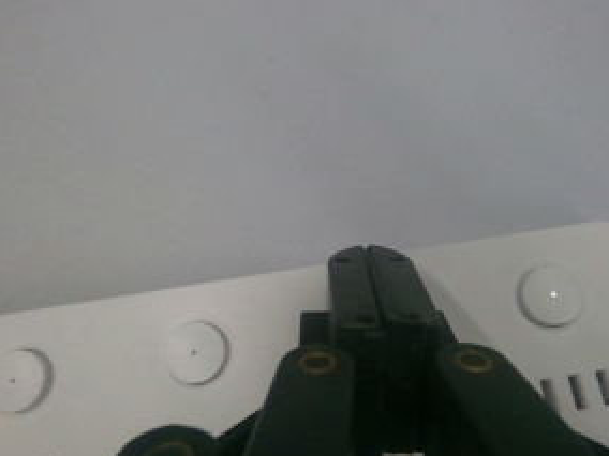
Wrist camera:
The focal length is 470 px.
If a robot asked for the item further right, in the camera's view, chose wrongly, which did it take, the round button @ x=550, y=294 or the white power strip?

the white power strip

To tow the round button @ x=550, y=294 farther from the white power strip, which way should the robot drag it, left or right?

right

